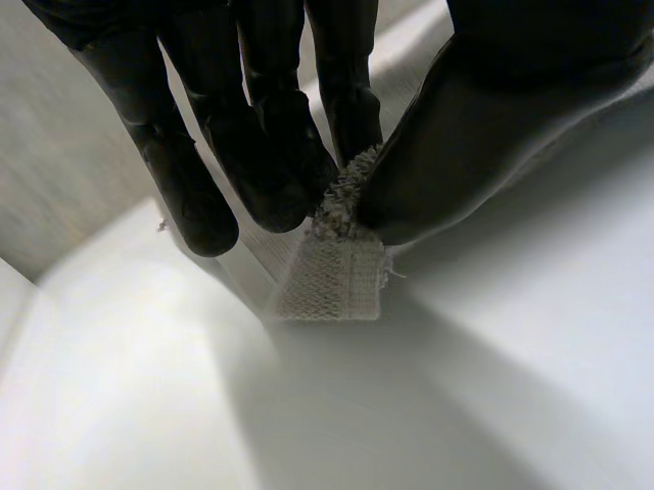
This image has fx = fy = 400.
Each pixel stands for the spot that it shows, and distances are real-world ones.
I'm wondering how far the point at (97,195) is from the point at (123,434). Round it.
Roughly 46 centimeters

How much distance lies between the point at (14,261) and the point at (159,369), point to point? Round it.
Roughly 46 centimeters

How far does the camera sit from the point at (97,195)? Round it.
Roughly 57 centimeters

The point at (19,202) is how far from the camera? Round it.
Roughly 54 centimeters

How far into the scene is the point at (123,434), counting from the camera? Round it.
Roughly 22 centimeters

What's the camera's distance to the point at (63,233)? Round it.
Roughly 57 centimeters

If I'm looking through this camera, how far away is the point at (14,261)? Round it.
Roughly 56 centimeters

Which of the point at (3,192) or the point at (159,369) is the shorter distance from the camera?
The point at (159,369)

